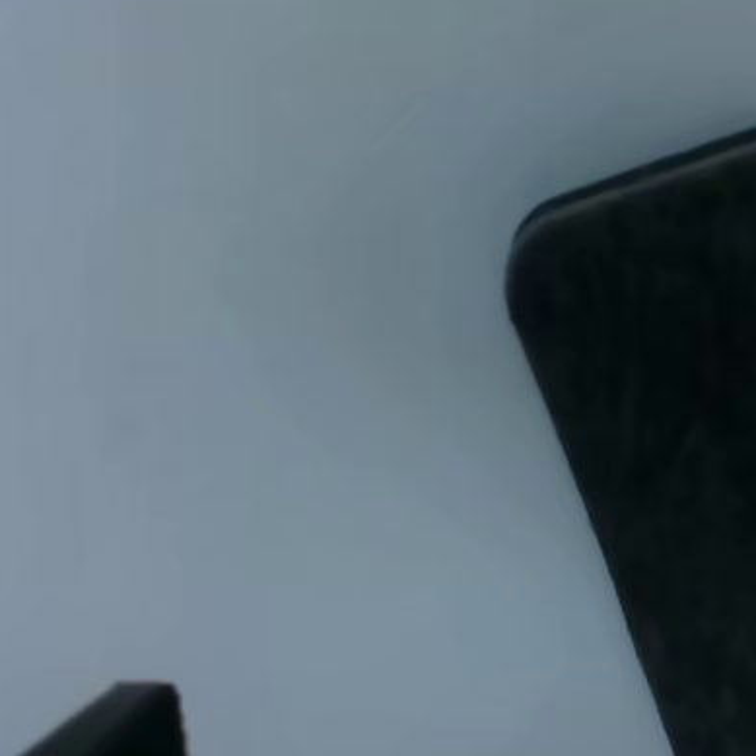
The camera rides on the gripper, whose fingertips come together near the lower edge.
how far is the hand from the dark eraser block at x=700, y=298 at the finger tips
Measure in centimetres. The dark eraser block at x=700, y=298 is 7.4 cm away.
